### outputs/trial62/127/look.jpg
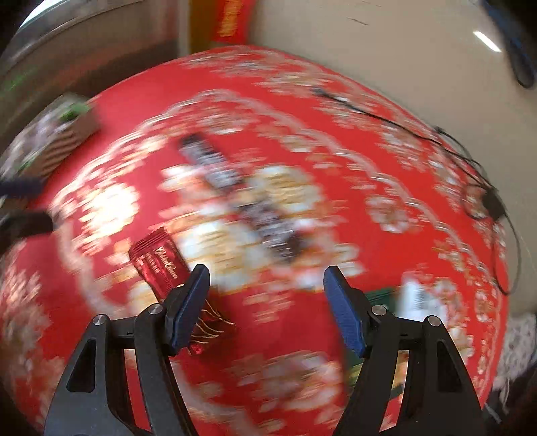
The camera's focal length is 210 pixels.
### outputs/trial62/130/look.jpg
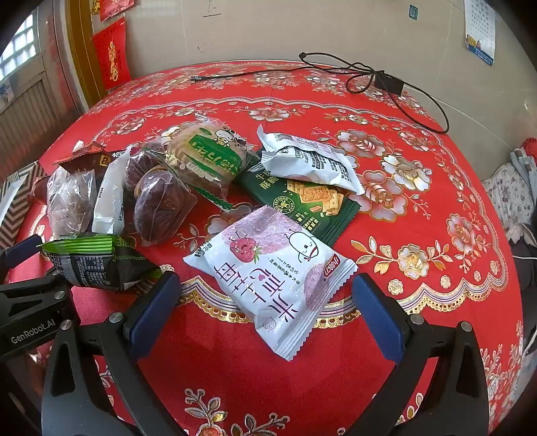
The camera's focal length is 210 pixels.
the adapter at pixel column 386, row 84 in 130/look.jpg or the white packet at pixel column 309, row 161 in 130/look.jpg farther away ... the adapter
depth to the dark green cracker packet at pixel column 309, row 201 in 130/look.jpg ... 14 cm
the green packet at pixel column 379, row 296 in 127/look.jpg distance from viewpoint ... 12 cm
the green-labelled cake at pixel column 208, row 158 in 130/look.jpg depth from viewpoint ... 12 cm
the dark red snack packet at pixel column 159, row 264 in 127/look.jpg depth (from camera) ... 13 cm
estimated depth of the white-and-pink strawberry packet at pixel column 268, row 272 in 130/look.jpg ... 10 cm
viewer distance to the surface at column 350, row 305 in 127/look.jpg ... 8 cm
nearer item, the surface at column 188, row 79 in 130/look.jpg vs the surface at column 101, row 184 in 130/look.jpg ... the surface at column 101, row 184 in 130/look.jpg
